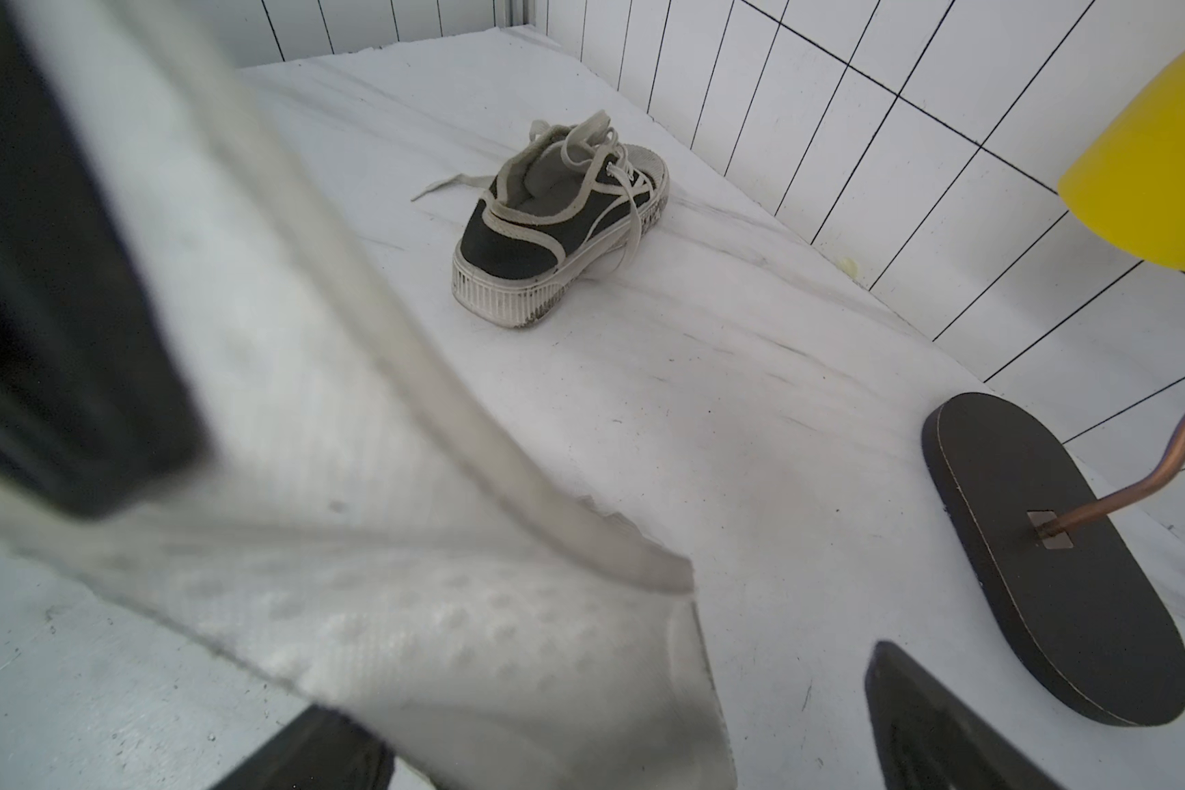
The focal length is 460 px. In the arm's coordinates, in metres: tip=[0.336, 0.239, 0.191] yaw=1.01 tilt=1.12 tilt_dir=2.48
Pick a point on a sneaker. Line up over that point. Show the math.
Sneaker: at (552, 217)
Where the gripper would land: (563, 735)
Error right in the image ≈ -0.043 m
Error up in the image ≈ 0.280 m
Image right, in the arm's axes = (cos(yaw), sin(yaw)) = (cos(1.01), sin(1.01)) = (0.532, 0.847)
Image up, in the arm's axes = (-sin(yaw), cos(yaw)) = (-0.847, 0.532)
Move = error right × image right + error up × image up = -0.043 × (0.532, 0.847) + 0.280 × (-0.847, 0.532) = (-0.260, 0.113) m
Goal = tip + move = (0.336, 0.239) + (-0.260, 0.113) = (0.076, 0.352) m
Length of the move = √((-0.260)² + 0.113²) = 0.283 m
Lined up to begin with (within 0.02 m)? 0.283 ≥ 0.02, so no
